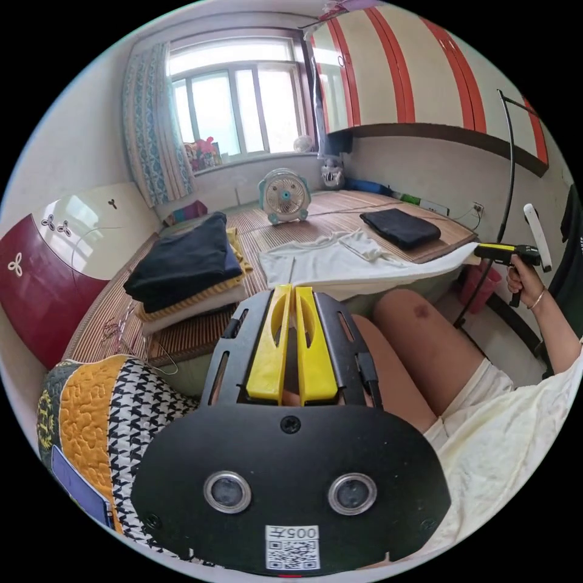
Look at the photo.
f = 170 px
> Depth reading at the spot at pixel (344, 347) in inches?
3.1 inches.
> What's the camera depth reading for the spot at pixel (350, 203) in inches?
47.4 inches.
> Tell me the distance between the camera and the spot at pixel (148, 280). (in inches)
11.8 inches.
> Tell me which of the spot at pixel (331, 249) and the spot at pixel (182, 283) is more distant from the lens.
The spot at pixel (331, 249).
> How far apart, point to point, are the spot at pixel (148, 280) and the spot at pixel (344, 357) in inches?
16.4 inches.
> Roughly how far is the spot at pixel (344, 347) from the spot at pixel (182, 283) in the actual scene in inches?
14.1 inches.
